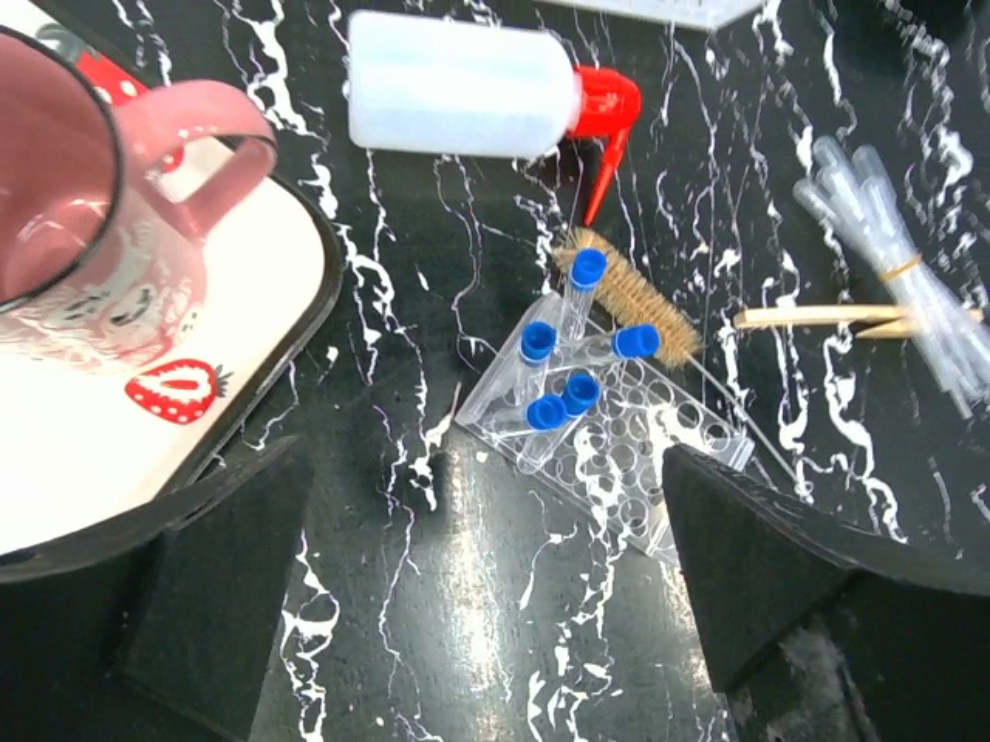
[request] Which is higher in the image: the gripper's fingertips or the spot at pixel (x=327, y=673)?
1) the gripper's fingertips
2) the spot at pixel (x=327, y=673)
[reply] 1
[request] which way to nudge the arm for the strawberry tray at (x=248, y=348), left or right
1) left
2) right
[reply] 1
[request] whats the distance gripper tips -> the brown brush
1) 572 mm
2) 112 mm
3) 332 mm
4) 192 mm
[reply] 4
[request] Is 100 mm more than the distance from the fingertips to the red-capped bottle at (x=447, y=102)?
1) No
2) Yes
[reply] 1
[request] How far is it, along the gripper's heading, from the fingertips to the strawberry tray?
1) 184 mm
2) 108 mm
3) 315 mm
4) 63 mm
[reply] 2
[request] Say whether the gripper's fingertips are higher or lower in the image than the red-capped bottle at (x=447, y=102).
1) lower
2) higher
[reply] 1
